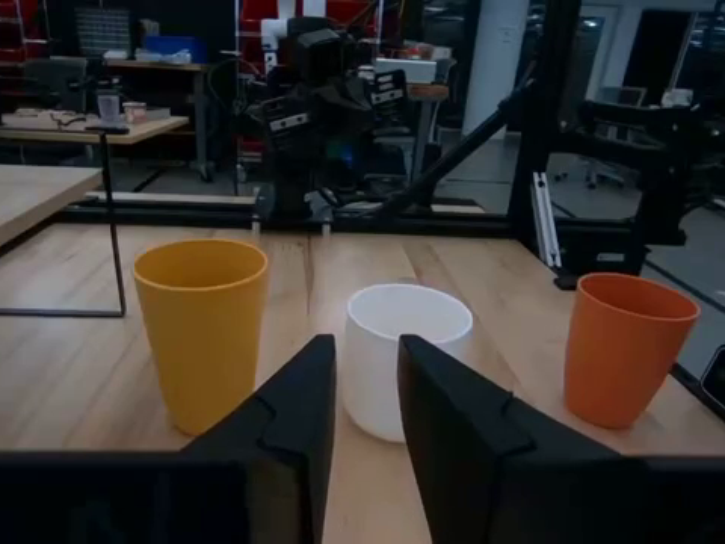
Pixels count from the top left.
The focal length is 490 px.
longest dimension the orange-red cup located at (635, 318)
Roughly 11.8 centimeters.
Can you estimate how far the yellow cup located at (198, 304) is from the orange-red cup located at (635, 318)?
~28.4 centimeters
